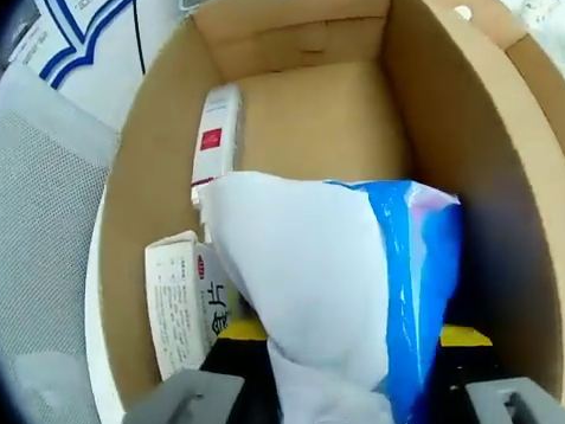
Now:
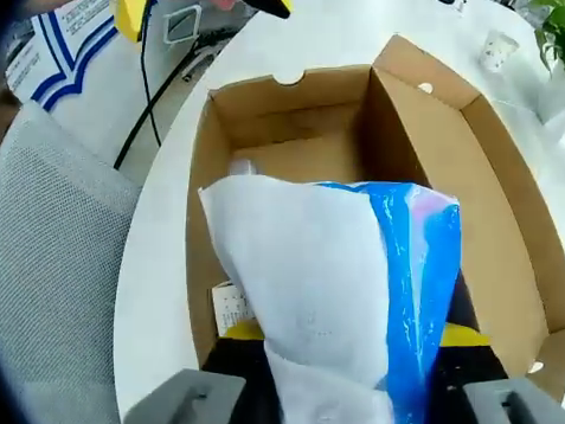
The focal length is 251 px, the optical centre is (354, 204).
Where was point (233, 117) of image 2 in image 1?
[219, 39]
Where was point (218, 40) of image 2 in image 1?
hidden
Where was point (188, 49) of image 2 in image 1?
hidden
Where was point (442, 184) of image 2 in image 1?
[503, 104]
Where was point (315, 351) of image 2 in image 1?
moved
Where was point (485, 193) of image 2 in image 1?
[546, 141]
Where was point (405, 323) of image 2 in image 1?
on the gripper
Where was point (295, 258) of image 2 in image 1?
moved
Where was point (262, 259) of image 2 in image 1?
moved
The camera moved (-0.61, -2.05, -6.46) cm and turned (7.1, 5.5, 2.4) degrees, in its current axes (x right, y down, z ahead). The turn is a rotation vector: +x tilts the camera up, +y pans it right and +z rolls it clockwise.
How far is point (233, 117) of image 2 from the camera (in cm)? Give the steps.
In image 1: (219, 39)
Lens distortion: too large to triangulate
Depth: about 21.0 cm
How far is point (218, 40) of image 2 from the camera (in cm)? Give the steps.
In image 1: hidden, so can't triangulate
Depth: about 145.6 cm
